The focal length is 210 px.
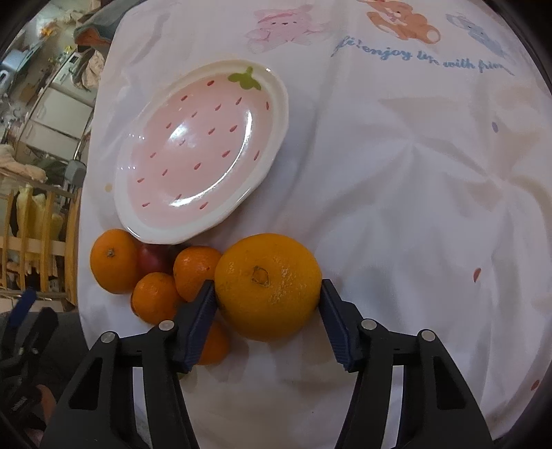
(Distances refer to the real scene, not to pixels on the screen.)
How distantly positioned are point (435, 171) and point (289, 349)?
0.156 metres

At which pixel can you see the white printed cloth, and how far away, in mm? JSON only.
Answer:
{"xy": [414, 172], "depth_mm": 117}

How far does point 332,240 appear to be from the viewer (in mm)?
132

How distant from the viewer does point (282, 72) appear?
16.9cm

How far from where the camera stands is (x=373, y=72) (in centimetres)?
13.3

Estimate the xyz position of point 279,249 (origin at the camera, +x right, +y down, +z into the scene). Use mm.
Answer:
(6, 10, 108)

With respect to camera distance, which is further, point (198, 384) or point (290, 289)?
point (198, 384)

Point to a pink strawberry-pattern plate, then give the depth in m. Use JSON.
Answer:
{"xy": [276, 114], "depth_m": 0.149}

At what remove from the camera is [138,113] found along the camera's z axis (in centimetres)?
22.9

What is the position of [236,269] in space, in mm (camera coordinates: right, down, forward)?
(-16, 20, 104)

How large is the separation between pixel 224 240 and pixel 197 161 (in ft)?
0.278

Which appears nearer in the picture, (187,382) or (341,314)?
(341,314)

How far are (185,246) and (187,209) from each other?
0.033 m

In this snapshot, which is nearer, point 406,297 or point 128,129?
point 406,297

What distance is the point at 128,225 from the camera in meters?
0.164

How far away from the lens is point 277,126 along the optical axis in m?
0.144

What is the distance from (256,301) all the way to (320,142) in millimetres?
112

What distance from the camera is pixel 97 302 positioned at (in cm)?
18.0

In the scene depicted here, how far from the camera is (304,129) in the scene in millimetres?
148
